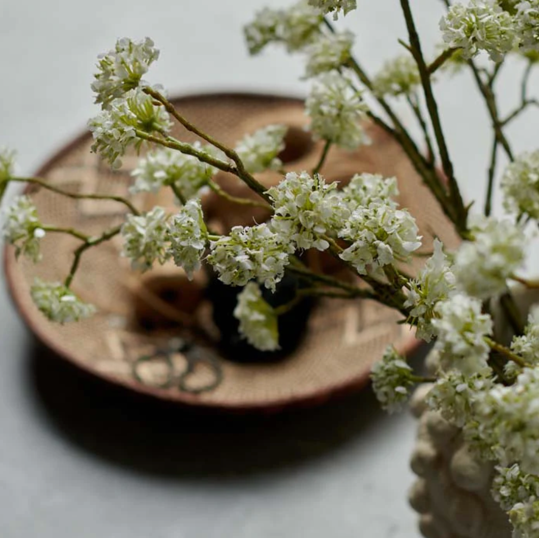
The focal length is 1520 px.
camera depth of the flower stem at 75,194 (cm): 95.1
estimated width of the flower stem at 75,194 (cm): 0.4
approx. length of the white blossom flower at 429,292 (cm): 5.2
